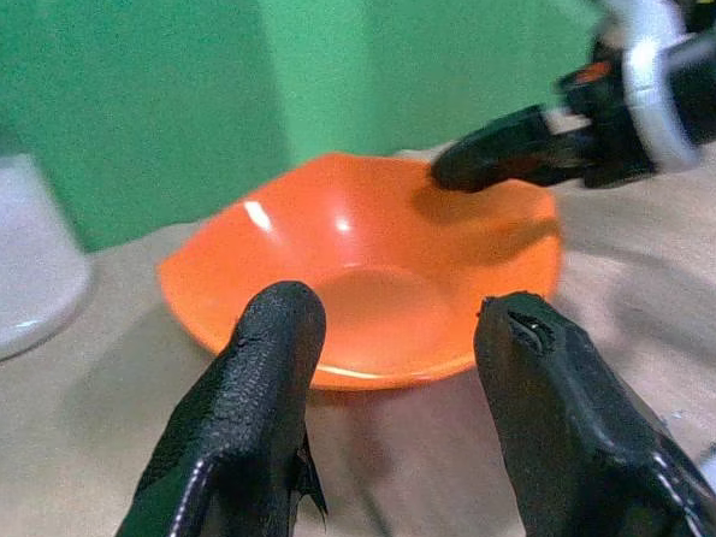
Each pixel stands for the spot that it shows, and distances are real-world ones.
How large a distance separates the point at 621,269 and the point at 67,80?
14.65 inches

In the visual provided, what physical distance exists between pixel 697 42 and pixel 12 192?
350 mm

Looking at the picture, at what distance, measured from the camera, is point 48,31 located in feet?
1.002

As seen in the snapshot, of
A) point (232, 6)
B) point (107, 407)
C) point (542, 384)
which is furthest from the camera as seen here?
point (232, 6)

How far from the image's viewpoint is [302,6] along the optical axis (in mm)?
359

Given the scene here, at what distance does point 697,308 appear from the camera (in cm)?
26.4

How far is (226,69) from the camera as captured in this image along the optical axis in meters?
0.360

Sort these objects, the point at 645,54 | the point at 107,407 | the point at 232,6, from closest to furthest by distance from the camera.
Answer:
the point at 645,54, the point at 107,407, the point at 232,6

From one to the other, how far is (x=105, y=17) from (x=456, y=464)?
33.5 cm

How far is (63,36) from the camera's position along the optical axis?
1.016 feet

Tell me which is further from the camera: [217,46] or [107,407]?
[217,46]

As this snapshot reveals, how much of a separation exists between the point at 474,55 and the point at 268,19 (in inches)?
7.39

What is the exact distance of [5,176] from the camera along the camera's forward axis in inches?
11.23

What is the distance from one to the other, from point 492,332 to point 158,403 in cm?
22.2

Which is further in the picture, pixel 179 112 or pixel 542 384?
pixel 179 112

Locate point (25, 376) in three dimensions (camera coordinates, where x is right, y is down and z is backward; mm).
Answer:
(-195, 63, -289)

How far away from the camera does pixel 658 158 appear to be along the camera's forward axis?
20.0 centimetres

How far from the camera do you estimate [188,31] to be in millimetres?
337

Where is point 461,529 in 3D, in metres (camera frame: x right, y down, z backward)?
(0.040, 0.101, -0.192)

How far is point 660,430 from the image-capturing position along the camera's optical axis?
2.43 inches

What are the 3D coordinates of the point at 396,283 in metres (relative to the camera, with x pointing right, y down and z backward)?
(0.024, 0.009, -0.303)

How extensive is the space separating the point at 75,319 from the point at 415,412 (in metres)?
0.235

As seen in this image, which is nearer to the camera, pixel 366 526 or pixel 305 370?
pixel 305 370
